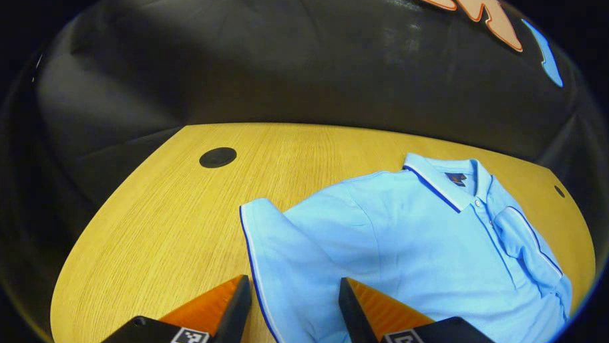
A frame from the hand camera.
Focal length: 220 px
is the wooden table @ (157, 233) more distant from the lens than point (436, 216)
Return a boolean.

False

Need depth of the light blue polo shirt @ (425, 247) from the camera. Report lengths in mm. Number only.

168

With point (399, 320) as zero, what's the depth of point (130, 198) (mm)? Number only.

138

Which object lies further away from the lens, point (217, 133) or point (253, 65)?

point (217, 133)

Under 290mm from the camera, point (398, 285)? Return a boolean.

True

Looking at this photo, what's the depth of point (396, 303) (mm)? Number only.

89

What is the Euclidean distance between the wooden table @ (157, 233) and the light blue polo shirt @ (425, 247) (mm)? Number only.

262

